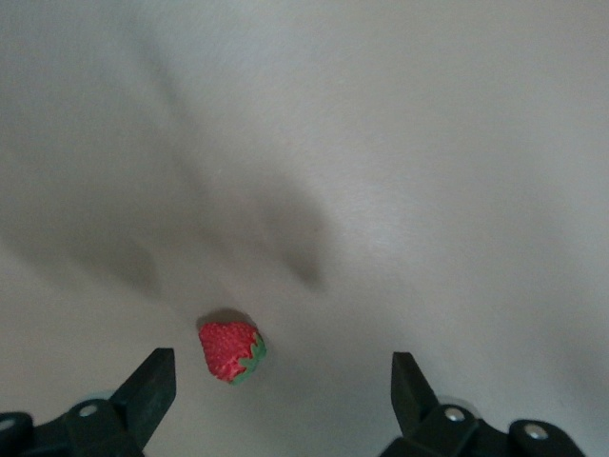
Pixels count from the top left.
How far off is the point at 282,187 from the point at 335,226 in centimeters? No need to be exact. Answer: About 4 cm apart.
How far off is the point at 540,188 from the point at 564,292 in centimeters? No need to be exact. Answer: About 7 cm apart.
How far off is the point at 260,144 from the point at 593,440 in centimeters? No need to be exact. Answer: About 31 cm apart.
